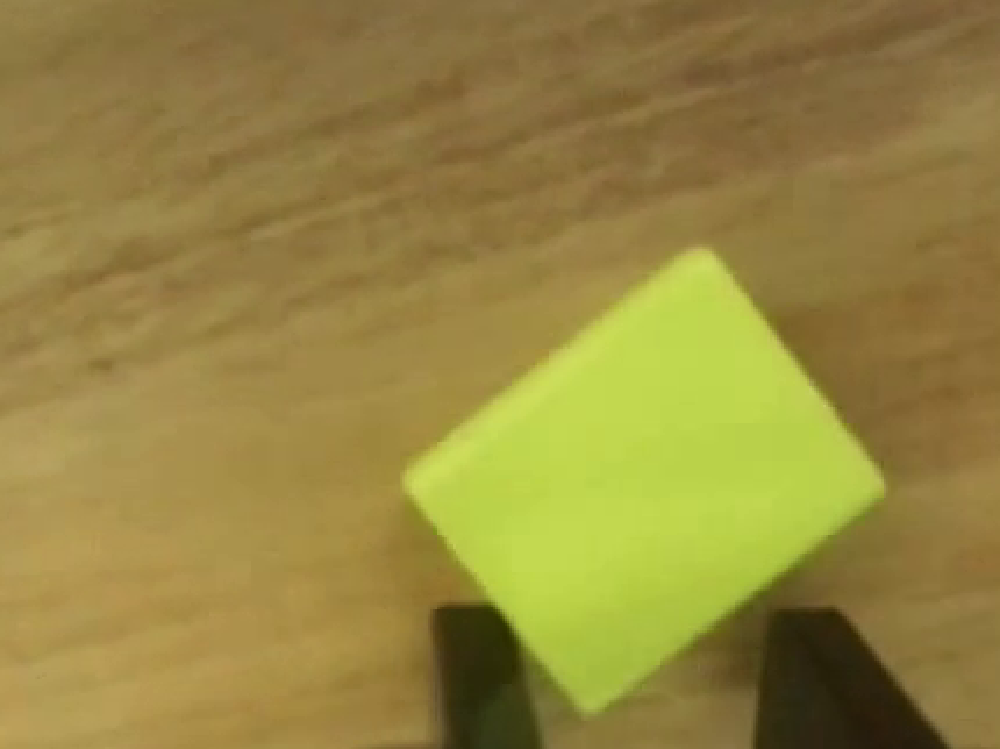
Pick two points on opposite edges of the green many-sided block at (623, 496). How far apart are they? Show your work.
True size ≈ 3.4 cm
Endpoints: (489, 599), (796, 365)
Size in the image = √((796 − 489)² + (599 − 365)²) = 386 px
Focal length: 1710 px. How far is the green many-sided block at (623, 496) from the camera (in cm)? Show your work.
Depth = focal length × true size ÷ size in the image = 1710 × 3.4 ÷ 386 = 15.1 cm
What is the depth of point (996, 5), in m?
0.170
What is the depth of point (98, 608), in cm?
18.1
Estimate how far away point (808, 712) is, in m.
0.156
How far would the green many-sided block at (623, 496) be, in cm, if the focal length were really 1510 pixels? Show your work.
Depth = focal length × true size ÷ size in the image = 1510 × 3.4 ÷ 386 = 13.3 cm
